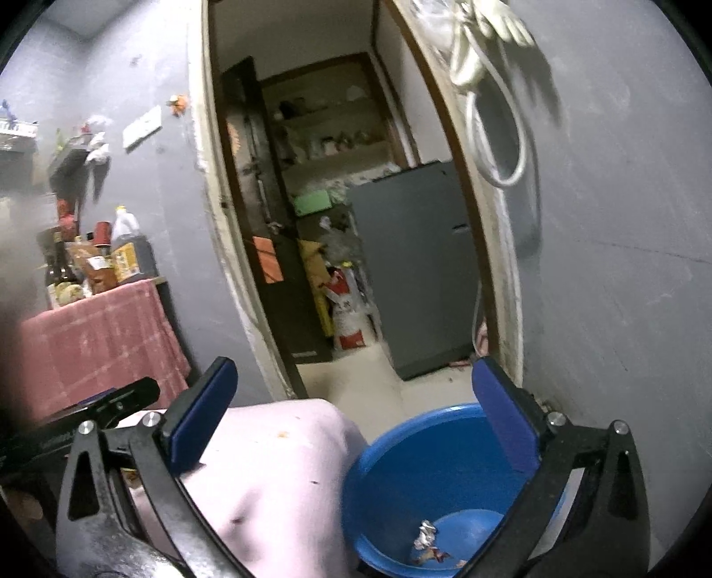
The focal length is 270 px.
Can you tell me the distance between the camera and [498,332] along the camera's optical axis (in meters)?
0.749

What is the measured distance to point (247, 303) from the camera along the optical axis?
0.704m

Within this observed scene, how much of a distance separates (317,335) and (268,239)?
0.618 metres

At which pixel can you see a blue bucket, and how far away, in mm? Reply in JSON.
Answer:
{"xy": [400, 463], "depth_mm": 337}

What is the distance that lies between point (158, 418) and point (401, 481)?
15.87 inches

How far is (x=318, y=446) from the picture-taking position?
0.253 metres

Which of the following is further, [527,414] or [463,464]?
[463,464]

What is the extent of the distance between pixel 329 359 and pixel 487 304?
1.042 metres

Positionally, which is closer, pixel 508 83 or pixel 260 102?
pixel 508 83

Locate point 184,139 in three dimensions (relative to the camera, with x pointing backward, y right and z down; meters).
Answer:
(-0.605, -0.485, -0.416)

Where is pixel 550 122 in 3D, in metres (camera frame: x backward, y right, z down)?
(-0.409, 0.449, -0.358)

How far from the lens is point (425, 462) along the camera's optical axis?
350mm

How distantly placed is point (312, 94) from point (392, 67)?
67.9 centimetres

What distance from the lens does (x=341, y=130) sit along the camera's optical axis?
1.800m

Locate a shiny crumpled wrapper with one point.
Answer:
(424, 534)

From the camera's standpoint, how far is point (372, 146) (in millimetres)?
1811

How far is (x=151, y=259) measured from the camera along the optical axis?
0.649m

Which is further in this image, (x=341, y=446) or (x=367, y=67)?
(x=367, y=67)

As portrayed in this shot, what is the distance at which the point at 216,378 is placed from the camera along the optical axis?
0.298ft
